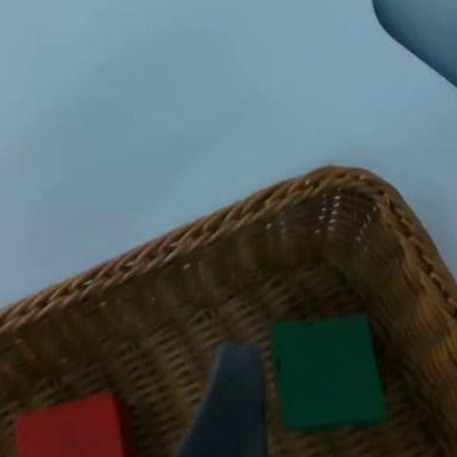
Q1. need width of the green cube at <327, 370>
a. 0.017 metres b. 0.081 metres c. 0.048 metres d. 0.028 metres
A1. c

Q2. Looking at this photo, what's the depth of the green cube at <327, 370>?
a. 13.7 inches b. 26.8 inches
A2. a

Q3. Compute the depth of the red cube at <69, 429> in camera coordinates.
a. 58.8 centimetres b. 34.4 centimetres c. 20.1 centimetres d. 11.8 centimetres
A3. b

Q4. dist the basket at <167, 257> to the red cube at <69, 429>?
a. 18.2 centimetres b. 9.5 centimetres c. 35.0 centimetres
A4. b

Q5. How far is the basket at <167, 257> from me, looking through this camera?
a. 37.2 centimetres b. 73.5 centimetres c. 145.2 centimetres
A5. a

